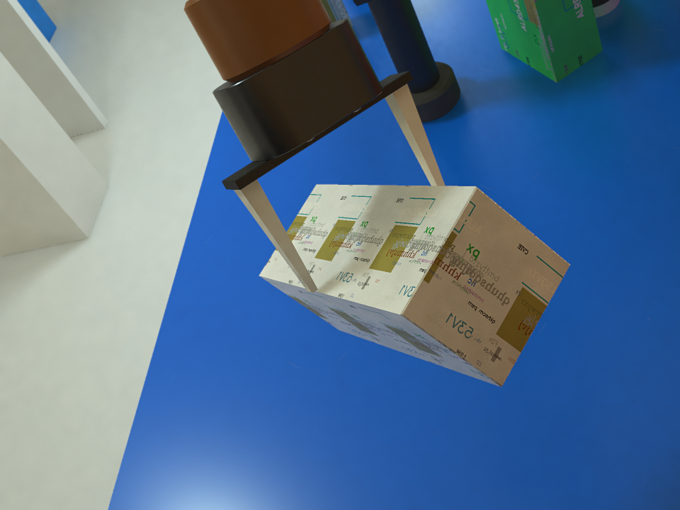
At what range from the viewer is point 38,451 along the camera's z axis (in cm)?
213.1

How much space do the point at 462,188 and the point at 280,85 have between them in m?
0.113

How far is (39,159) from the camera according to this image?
2453 millimetres

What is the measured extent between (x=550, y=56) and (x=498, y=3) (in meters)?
0.090

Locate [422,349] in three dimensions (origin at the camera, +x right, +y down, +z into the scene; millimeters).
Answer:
(47, 54, 519)

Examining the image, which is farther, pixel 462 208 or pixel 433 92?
pixel 433 92

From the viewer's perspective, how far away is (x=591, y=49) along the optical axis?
103.1 centimetres

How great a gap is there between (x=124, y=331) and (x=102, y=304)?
144mm

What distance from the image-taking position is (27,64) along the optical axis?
278.0 centimetres

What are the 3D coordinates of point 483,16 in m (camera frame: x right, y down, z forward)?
(0.184, -0.306, 1.171)

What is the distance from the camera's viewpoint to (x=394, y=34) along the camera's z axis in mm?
1003

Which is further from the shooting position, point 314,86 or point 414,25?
point 414,25

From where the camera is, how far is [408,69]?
1.038 metres

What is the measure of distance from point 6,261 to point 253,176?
236.7 centimetres

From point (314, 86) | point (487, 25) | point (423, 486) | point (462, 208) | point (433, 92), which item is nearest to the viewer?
point (462, 208)

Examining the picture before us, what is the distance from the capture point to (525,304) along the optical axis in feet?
1.588

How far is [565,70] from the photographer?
1030 millimetres

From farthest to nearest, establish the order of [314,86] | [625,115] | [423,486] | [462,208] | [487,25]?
1. [487,25]
2. [625,115]
3. [423,486]
4. [314,86]
5. [462,208]

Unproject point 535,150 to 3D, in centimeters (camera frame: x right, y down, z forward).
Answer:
(21.0, -11.2, 97.9)

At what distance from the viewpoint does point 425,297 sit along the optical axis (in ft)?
1.501

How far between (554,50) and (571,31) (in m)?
0.027

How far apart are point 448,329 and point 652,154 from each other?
53.5cm
